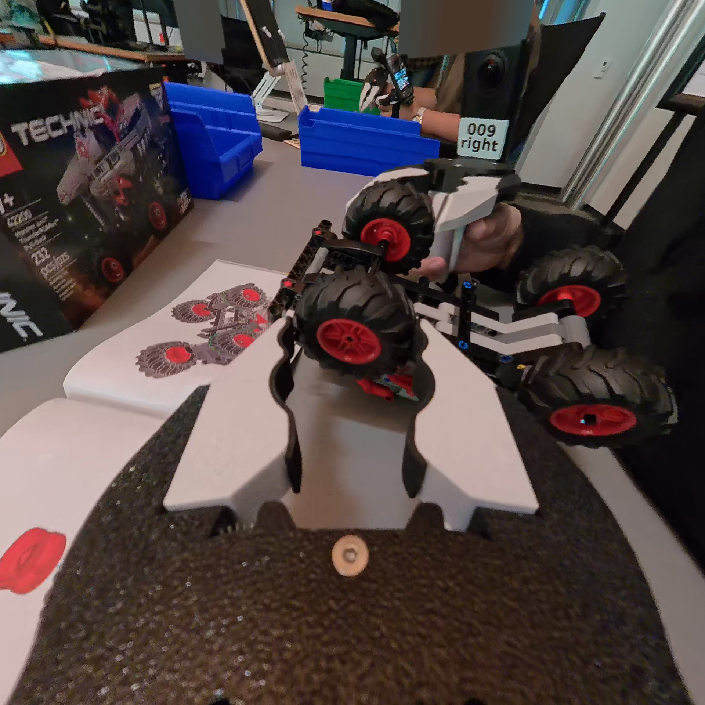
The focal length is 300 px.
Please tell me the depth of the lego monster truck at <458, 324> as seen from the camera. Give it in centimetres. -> The depth is 17 cm.
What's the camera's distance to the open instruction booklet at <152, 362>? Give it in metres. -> 0.20 m.
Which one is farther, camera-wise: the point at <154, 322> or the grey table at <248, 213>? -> The grey table at <248, 213> is farther.
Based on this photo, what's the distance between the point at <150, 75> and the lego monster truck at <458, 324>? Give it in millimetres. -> Best guess: 390 mm.
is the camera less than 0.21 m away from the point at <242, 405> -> yes
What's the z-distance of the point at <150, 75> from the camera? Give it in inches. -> About 12 in from the camera.
